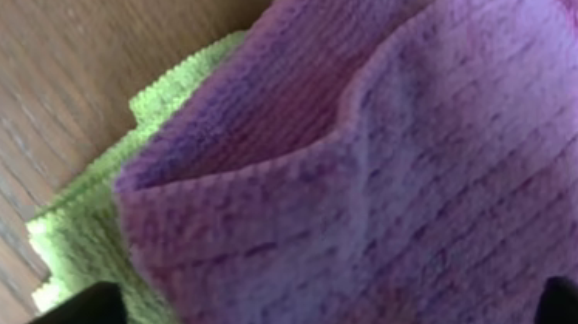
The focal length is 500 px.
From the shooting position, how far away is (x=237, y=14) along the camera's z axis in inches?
7.23

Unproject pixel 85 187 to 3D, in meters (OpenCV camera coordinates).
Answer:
(-0.061, 0.007, 0.157)

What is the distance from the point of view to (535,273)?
12.8 cm

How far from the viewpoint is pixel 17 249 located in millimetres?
159

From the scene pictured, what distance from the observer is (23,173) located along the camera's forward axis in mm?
158

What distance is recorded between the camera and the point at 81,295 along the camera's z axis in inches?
3.50

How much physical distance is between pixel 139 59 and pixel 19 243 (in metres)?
0.07

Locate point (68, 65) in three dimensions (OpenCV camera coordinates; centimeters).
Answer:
(-6.9, -3.1, 16.1)

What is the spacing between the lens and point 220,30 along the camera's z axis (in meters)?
0.18

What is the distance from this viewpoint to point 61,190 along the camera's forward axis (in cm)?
16.2

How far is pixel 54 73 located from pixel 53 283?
0.210ft

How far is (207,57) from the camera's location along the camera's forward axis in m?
0.17

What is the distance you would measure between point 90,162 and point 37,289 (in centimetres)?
4.1

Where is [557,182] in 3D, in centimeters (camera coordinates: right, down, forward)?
(6.9, 0.5, 12.5)

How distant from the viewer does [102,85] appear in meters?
0.17

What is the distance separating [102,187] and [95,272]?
2.3 centimetres
